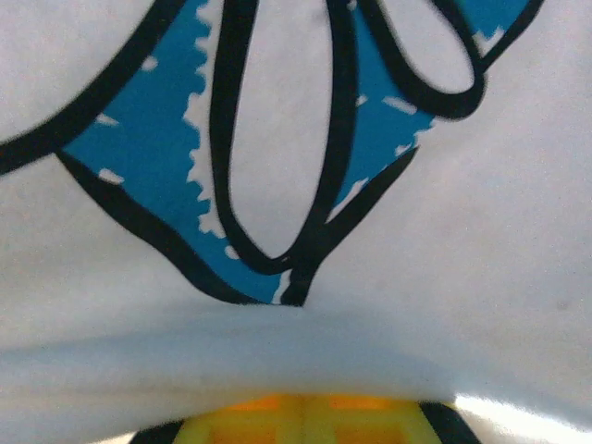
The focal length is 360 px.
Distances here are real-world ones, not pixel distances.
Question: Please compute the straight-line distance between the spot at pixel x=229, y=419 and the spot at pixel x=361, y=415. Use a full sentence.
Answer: The distance of the spot at pixel x=229, y=419 from the spot at pixel x=361, y=415 is about 2.2 centimeters.

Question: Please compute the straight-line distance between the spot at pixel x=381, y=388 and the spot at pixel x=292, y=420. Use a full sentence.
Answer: The distance of the spot at pixel x=381, y=388 from the spot at pixel x=292, y=420 is about 1.9 centimeters.

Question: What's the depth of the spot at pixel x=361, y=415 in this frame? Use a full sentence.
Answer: The range from the camera to the spot at pixel x=361, y=415 is 5.9 centimeters.

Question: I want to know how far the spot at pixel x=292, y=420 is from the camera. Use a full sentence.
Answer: Measured from the camera, the spot at pixel x=292, y=420 is 5.8 centimeters away.

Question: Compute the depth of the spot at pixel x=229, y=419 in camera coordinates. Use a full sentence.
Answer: The spot at pixel x=229, y=419 lies at roughly 5.9 centimeters from the camera.

